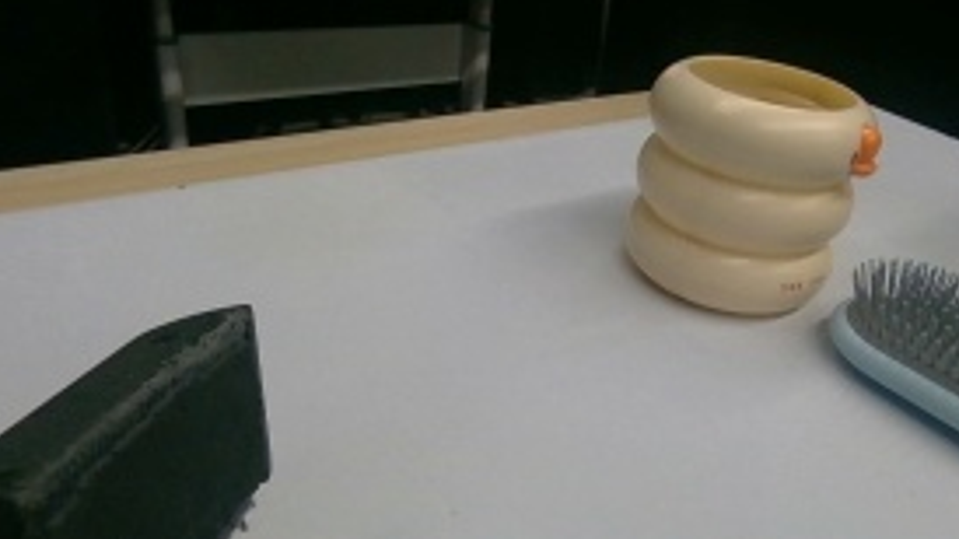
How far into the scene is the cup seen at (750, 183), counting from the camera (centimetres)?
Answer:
About 32.3 centimetres.
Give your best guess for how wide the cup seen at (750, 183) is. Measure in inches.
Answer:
About 3.8 inches.
